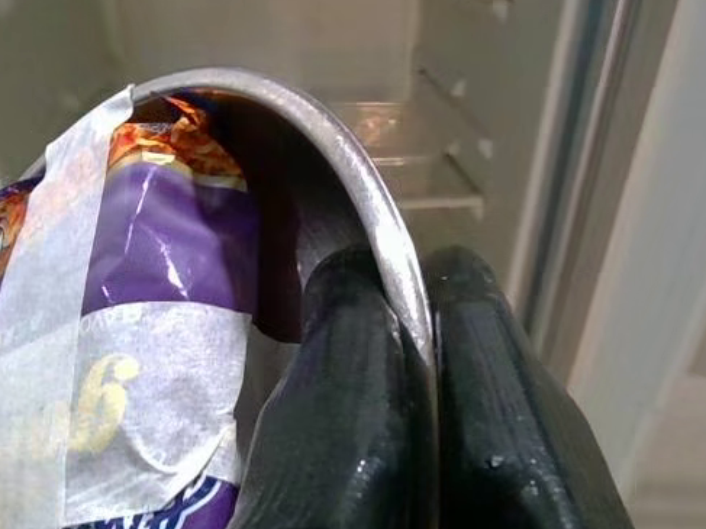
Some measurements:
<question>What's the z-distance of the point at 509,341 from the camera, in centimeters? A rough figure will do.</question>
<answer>7 centimeters</answer>
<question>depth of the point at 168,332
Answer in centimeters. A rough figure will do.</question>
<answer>10 centimeters</answer>
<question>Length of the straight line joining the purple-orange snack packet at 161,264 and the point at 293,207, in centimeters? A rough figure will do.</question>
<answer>3 centimeters</answer>
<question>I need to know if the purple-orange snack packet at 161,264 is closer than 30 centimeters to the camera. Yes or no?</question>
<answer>Yes</answer>
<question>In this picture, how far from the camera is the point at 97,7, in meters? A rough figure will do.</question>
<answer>0.56 meters</answer>
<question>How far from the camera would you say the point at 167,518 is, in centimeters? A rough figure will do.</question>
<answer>9 centimeters</answer>
